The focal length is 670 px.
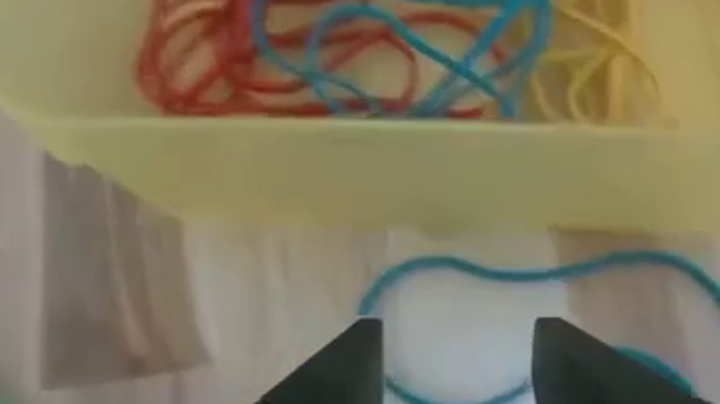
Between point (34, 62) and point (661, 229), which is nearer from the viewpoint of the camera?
point (34, 62)

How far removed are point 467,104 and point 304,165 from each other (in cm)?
7.0

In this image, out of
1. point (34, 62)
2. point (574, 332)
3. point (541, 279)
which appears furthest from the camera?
point (541, 279)

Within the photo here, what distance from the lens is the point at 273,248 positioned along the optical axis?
0.174 meters

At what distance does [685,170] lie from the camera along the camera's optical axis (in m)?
0.130

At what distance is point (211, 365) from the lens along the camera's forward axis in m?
0.164

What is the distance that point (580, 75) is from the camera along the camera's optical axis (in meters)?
0.188

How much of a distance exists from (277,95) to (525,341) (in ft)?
0.308

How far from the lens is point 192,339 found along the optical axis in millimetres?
166

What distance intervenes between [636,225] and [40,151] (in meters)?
0.159

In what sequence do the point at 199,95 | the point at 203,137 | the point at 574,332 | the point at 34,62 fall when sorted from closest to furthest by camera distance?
the point at 574,332 → the point at 203,137 → the point at 34,62 → the point at 199,95

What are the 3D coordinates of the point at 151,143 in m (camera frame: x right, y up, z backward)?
(-0.037, 0.010, -0.124)

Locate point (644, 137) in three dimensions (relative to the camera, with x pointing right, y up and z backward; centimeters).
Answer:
(5.0, 1.1, -11.5)

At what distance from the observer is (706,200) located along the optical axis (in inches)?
5.84

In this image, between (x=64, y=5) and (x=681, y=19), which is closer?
(x=64, y=5)

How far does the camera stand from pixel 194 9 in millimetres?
200

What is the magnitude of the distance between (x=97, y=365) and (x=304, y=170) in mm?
76

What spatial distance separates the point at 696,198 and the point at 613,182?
2.5 centimetres

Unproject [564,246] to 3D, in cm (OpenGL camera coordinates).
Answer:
(5.3, -1.2, -17.2)

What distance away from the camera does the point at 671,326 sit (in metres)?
0.164

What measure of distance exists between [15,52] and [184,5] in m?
0.075

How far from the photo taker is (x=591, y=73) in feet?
0.619

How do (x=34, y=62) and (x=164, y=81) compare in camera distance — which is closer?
(x=34, y=62)
